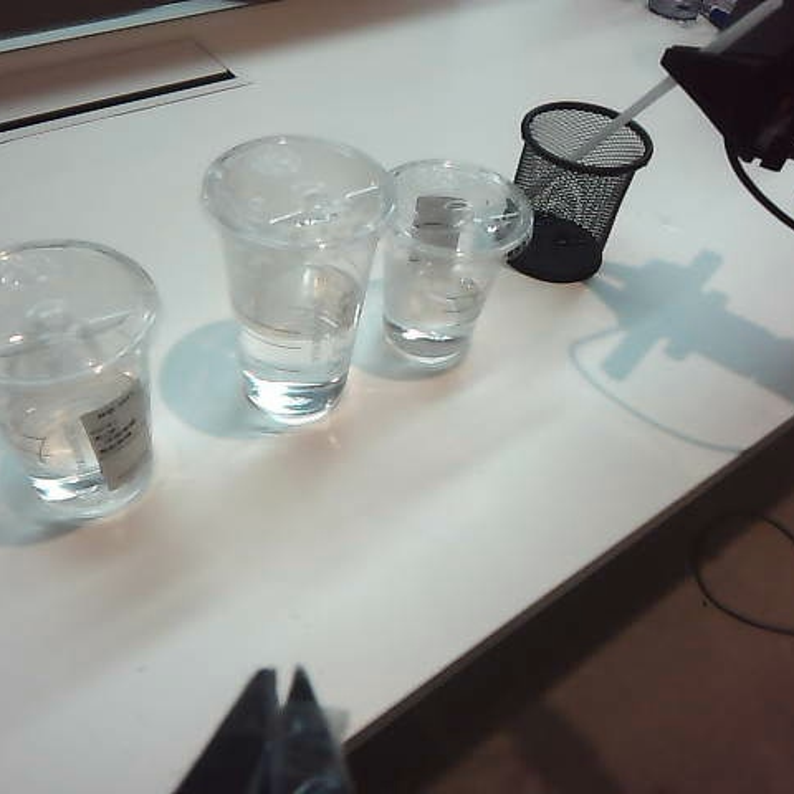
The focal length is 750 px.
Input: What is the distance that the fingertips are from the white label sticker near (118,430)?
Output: about 0.28 metres
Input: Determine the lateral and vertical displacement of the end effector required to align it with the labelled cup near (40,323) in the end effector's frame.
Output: 0.13 metres left; 0.05 metres down
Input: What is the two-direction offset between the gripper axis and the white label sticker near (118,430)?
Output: 0.11 metres left; 0.11 metres down
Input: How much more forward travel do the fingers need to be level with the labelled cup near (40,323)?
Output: about 0.23 metres
